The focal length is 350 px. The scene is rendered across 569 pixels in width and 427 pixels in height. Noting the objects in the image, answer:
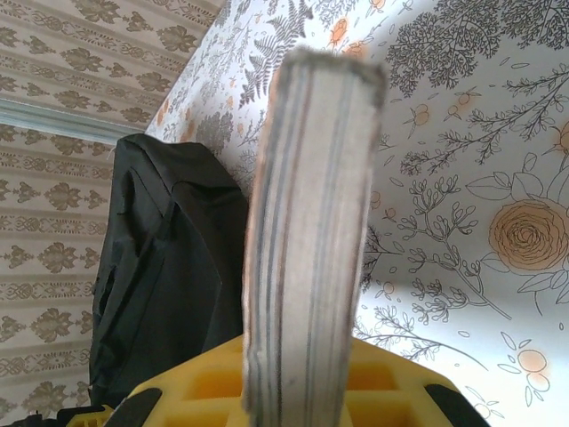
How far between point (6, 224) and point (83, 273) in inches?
7.02

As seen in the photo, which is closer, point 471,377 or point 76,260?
point 471,377

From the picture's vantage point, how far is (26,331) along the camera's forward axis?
26.91 inches

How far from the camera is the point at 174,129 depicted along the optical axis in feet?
2.204

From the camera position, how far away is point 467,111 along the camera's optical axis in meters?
0.218

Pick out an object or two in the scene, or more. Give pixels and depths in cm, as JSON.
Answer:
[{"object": "bag", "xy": [169, 267], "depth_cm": 36.6}]

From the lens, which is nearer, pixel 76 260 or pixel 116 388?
pixel 116 388

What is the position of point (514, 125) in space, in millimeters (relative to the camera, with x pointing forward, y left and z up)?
(196, -129, 50)

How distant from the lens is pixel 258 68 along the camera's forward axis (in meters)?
0.434

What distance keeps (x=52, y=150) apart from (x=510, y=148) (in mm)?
920

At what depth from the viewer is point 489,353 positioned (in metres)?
0.195

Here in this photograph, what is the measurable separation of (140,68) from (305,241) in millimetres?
784

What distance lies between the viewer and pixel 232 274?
0.310 m

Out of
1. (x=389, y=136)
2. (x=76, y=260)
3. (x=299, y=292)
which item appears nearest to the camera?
(x=299, y=292)

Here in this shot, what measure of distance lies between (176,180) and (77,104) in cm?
60.7

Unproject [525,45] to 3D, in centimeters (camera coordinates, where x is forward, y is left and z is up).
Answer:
(19.5, -13.5, 9.5)

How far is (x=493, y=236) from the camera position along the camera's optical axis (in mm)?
199

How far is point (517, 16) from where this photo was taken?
7.84 inches
